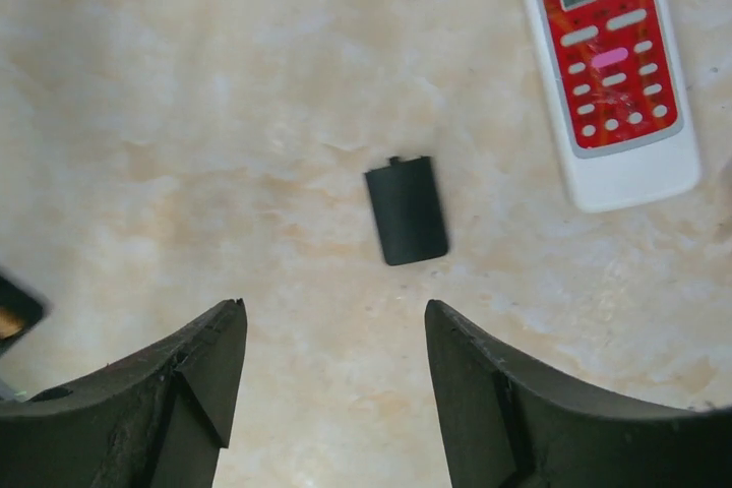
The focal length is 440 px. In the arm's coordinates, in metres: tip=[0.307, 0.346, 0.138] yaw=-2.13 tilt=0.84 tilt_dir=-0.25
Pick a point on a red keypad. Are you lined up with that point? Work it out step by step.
Red keypad: pixel (608, 40)
Spot straight below the gripper: (398, 268)
Offset right in the image ≈ 0.099 m
Offset up in the image ≈ 0.109 m
Image right, in the arm's axes = (cos(yaw), sin(yaw)) = (cos(-2.13), sin(-2.13)) = (-0.531, -0.848)
Image up, in the arm's axes = (-sin(yaw), cos(yaw)) = (0.848, -0.531)
Move = offset right * image right + offset up * image up = 0.099 * (-0.531, -0.848) + 0.109 * (0.848, -0.531) = (0.040, -0.142) m
New position = tip + move = (0.307, 0.346) + (0.040, -0.142) = (0.347, 0.204) m
Length of the move = sqrt(0.040^2 + (-0.142)^2) = 0.148 m
Lined up (within 0.02 m)? 0.148 >= 0.02, so no
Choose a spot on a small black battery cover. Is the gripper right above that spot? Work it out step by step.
Small black battery cover: pixel (402, 183)
Spot straight below the gripper: (398, 268)
Offset right in the image ≈ 0.003 m
Offset up in the image ≈ 0.048 m
Image right, in the arm's axes = (cos(yaw), sin(yaw)) = (cos(-2.13), sin(-2.13)) = (-0.531, -0.848)
Image up, in the arm's axes = (-sin(yaw), cos(yaw)) = (0.848, -0.531)
Move = offset right * image right + offset up * image up = 0.003 * (-0.531, -0.848) + 0.048 * (0.848, -0.531) = (0.039, -0.028) m
New position = tip + move = (0.307, 0.346) + (0.039, -0.028) = (0.346, 0.318) m
Length of the move = sqrt(0.039^2 + (-0.028)^2) = 0.048 m
Lined up (within 0.02 m)? 0.048 >= 0.02, so no
